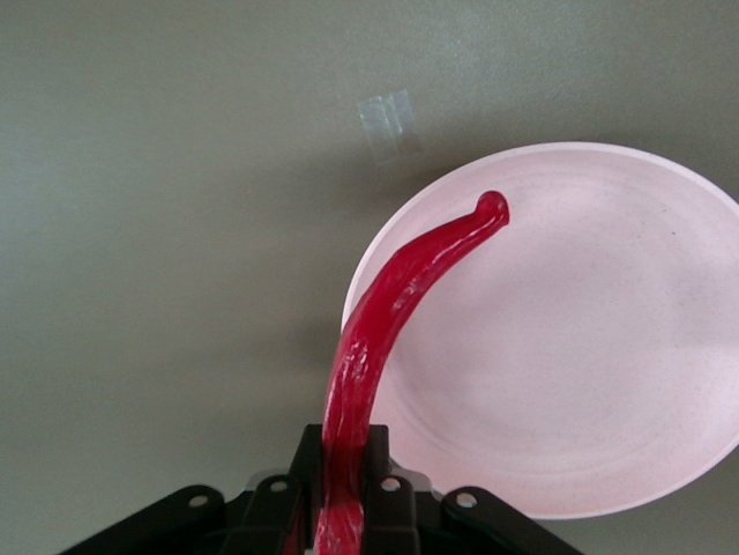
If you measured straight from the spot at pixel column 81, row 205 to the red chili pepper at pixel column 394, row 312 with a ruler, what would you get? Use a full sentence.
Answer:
In the real scene, the spot at pixel column 81, row 205 and the red chili pepper at pixel column 394, row 312 are separated by 21.3 cm, point to point.
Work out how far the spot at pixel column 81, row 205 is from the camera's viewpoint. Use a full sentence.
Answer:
Relative to the camera, the spot at pixel column 81, row 205 sits at a depth of 25.3 cm.
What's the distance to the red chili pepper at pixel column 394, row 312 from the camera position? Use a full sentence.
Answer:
Seen from the camera, the red chili pepper at pixel column 394, row 312 lies at a depth of 14.1 cm.
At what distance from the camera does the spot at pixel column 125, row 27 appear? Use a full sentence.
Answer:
The z-distance from the camera to the spot at pixel column 125, row 27 is 21.6 cm.
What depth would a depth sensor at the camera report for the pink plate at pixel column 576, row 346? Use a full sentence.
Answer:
From the lens, the pink plate at pixel column 576, row 346 is about 22.8 cm away.
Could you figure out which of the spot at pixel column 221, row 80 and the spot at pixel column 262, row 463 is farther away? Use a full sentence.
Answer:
Comparing how far the spot at pixel column 221, row 80 and the spot at pixel column 262, row 463 are from the camera, the farther is the spot at pixel column 262, row 463.
